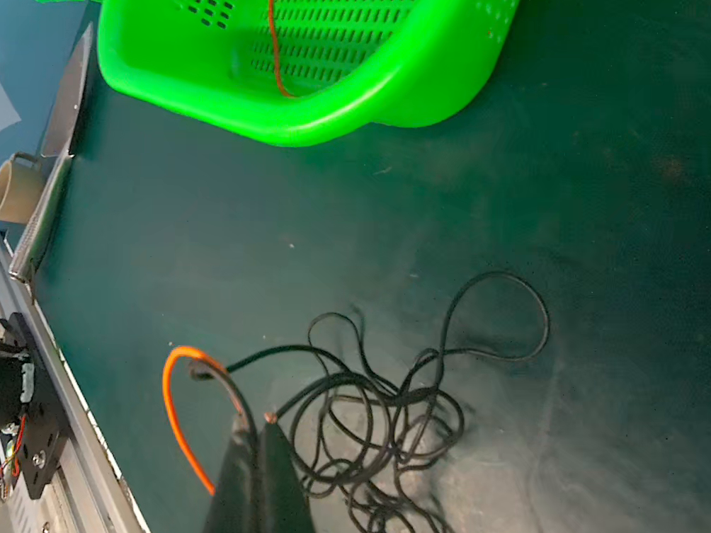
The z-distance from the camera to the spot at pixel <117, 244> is 40 cm.
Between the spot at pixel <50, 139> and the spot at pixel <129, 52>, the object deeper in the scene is the spot at pixel <50, 139>.
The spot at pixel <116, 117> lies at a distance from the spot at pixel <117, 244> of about 14 cm.
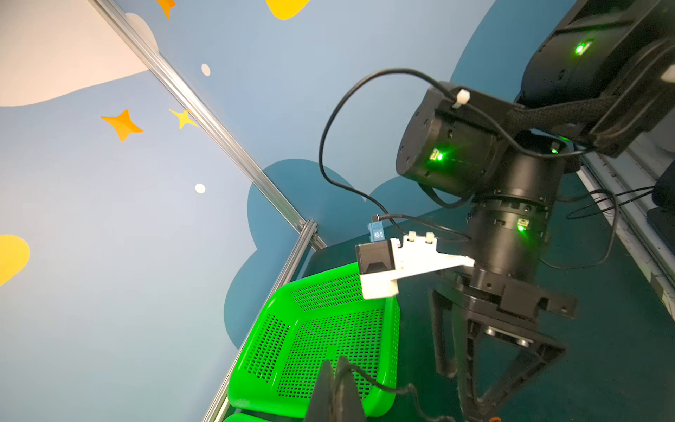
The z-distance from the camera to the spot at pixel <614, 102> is 14 cm.
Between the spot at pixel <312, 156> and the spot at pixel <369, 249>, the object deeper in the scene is the spot at pixel <312, 156>.
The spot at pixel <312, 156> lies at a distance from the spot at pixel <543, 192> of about 57 cm.
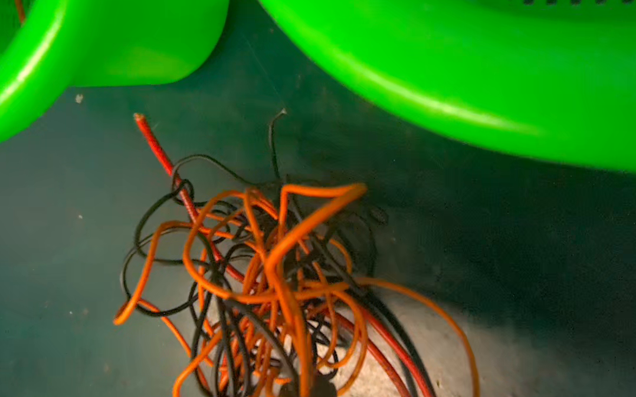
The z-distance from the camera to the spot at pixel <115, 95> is 21 cm.
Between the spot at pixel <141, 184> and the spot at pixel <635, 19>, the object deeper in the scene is the spot at pixel <141, 184>.
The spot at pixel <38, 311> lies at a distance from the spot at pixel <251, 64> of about 19 cm.
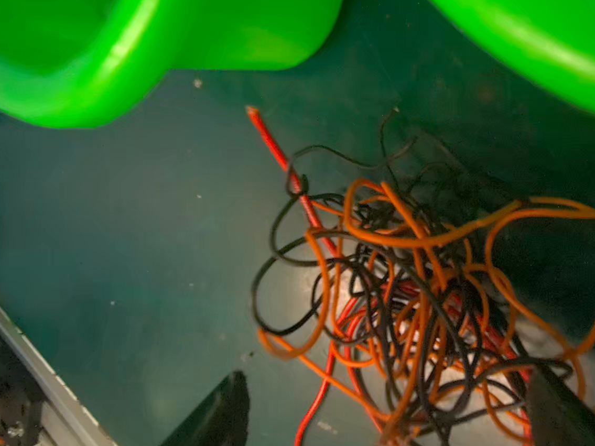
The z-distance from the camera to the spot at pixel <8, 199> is 42 cm.
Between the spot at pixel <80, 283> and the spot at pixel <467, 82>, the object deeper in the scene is the spot at pixel <80, 283>.
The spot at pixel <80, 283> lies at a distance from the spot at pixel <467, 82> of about 33 cm.
